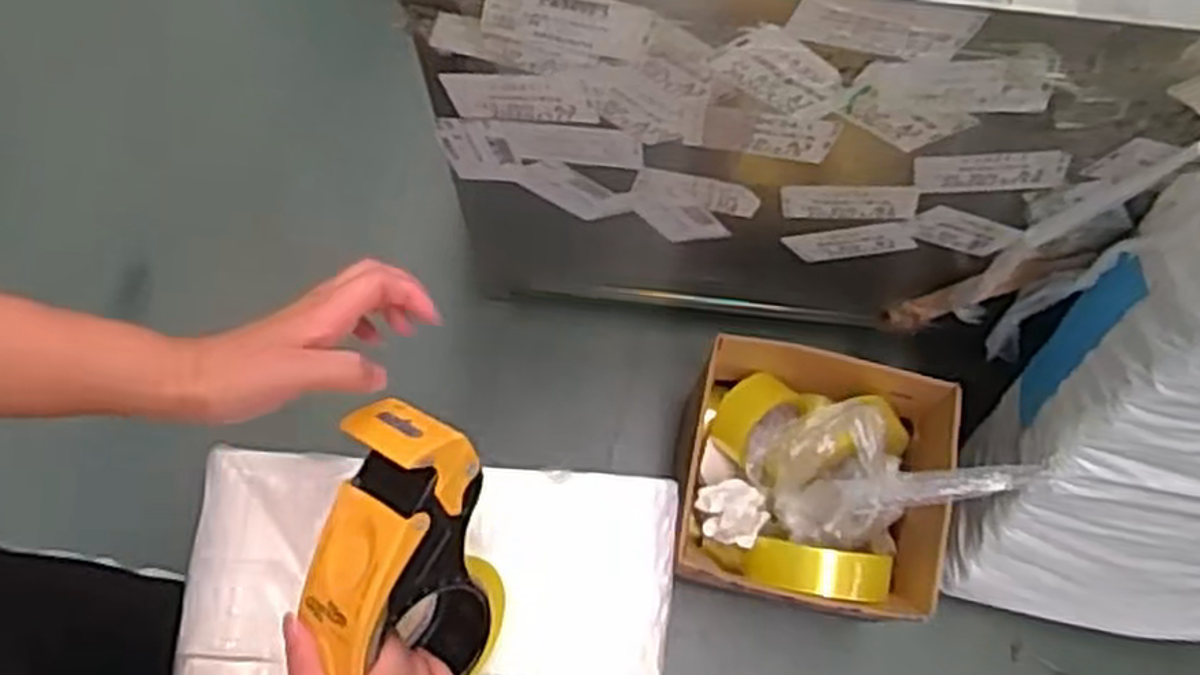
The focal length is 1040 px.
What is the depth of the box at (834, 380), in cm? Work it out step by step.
Edge pixels: (675, 457), (952, 506)
Actual size ≈ 32.2 cm
Size in the image = sqrt((952 - 675)^2 + (506 - 457)^2) = 281 px
Distance = focal length * actual size / size in the image = 1040 * 32.2 / 281 = 119.2 cm
